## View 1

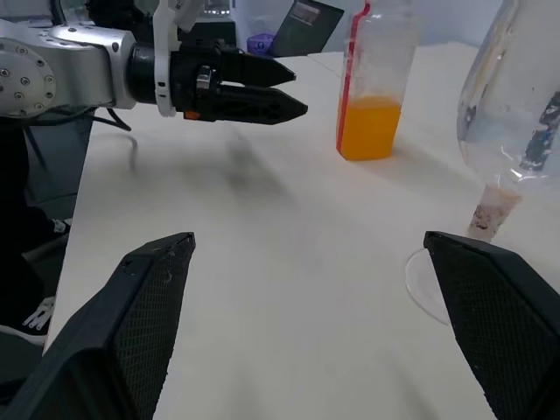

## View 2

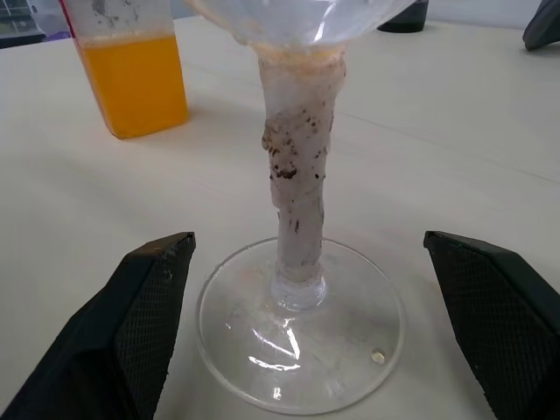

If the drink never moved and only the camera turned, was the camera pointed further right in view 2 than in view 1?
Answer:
yes
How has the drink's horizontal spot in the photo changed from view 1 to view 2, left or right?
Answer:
left
